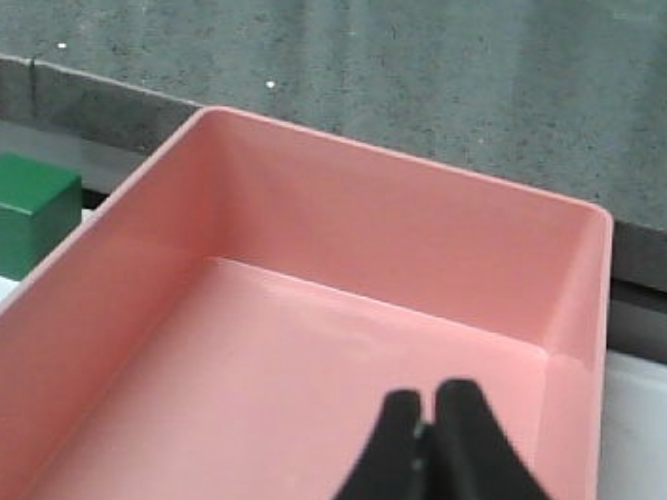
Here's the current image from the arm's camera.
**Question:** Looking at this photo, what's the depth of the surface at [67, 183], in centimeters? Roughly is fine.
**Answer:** 56 centimeters

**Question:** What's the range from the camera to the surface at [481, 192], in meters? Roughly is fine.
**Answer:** 0.51 meters

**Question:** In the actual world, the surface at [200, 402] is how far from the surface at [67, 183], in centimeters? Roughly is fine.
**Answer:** 16 centimeters

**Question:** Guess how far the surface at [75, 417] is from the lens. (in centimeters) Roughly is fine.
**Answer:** 46 centimeters

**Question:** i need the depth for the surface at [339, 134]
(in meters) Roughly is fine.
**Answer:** 0.55 meters

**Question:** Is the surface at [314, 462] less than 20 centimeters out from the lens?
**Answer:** no

